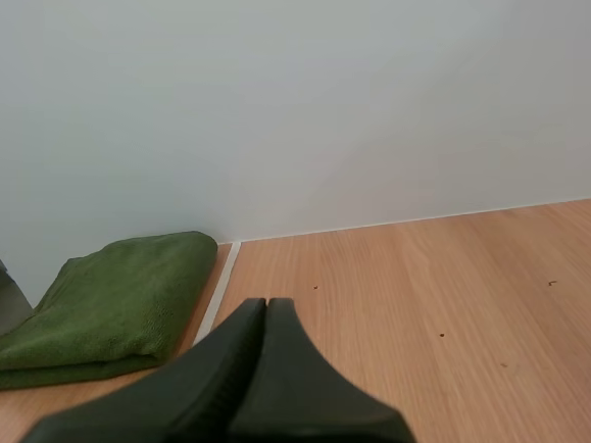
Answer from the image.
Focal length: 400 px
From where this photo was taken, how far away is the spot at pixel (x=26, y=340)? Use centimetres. 34.7
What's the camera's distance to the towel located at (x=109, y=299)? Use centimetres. 38.2
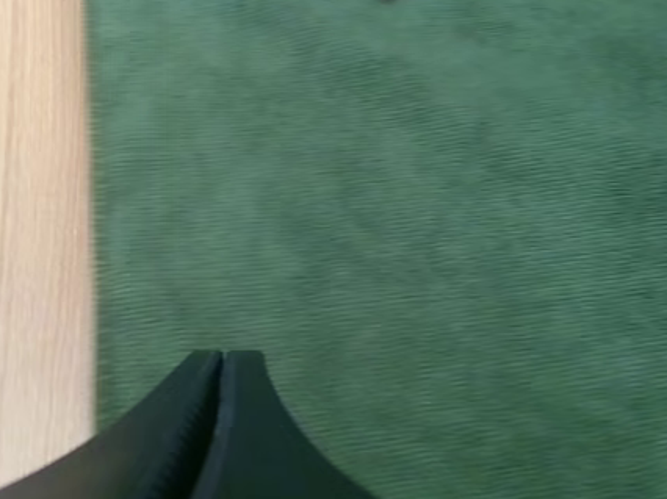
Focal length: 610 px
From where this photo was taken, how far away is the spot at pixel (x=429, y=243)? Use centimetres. 25.4
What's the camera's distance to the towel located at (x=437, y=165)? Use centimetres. 26.8
